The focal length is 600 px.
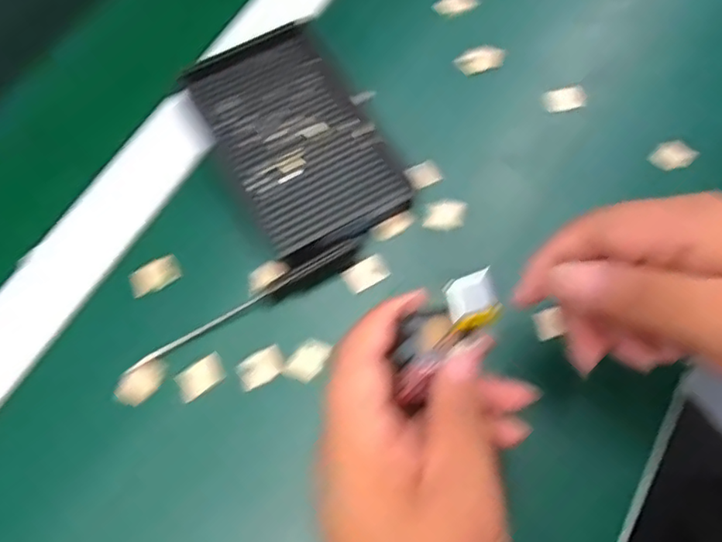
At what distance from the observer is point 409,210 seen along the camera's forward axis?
0.34m

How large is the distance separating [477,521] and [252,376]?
13.9 cm

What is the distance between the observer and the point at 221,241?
1.149 ft

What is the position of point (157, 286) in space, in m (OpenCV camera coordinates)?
(-0.112, 0.008, 0.330)

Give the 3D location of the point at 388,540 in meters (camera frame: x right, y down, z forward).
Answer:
(0.010, 0.097, 0.217)

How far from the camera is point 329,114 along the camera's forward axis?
1.163 feet

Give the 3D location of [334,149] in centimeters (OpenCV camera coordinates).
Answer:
(-1.5, -7.0, 34.6)

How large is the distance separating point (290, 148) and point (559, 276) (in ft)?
0.57

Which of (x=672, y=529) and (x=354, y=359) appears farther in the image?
(x=672, y=529)

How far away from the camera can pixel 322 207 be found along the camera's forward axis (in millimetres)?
334

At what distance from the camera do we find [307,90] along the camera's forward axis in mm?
360

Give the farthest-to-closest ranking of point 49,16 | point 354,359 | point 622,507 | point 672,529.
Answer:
point 49,16 > point 672,529 > point 622,507 > point 354,359

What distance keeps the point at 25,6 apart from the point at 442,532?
0.88 metres

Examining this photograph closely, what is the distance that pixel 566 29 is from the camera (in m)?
0.44

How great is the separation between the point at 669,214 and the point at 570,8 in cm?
26.3

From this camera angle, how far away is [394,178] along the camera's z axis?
1.098 feet

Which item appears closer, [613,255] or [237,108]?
[613,255]

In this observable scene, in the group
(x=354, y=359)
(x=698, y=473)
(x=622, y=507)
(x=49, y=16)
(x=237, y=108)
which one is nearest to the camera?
(x=354, y=359)

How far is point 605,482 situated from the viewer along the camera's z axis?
310 millimetres

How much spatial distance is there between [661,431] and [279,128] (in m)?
0.26

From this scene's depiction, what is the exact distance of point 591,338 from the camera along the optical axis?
0.843 feet

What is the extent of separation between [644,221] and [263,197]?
19.5 cm
